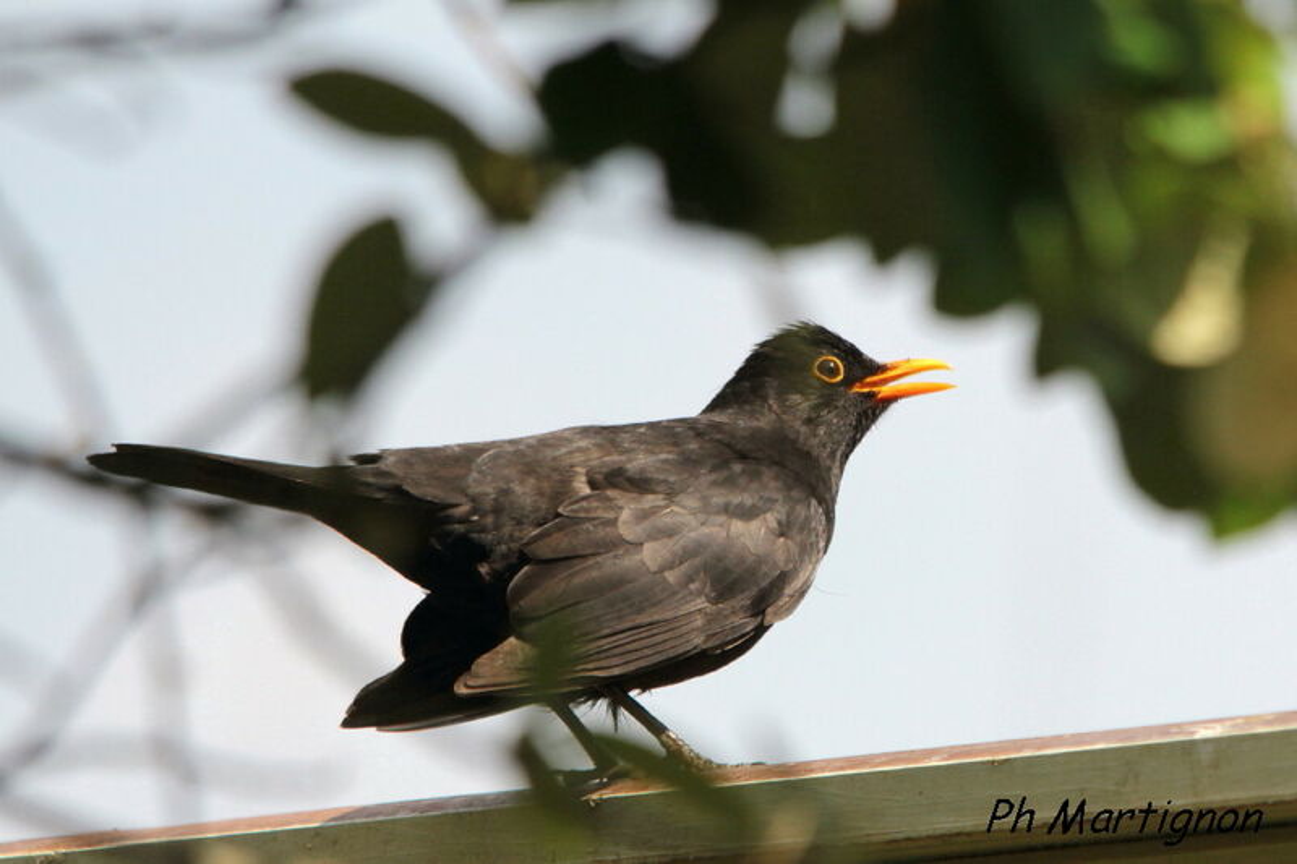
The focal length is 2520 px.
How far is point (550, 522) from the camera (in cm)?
69.4
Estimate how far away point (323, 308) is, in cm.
30.9
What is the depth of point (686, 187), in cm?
31.0
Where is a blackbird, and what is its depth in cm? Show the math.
Position in the image: (589, 537)
Endpoints: (96, 466), (945, 388)
Size in the image = √((945 - 96)² + (466 - 388)²) = 853 px
Actual size ≈ 23.5 cm
Depth = focal length · actual size / size in the image = 2520 · 23.5 / 853 = 69.4 cm
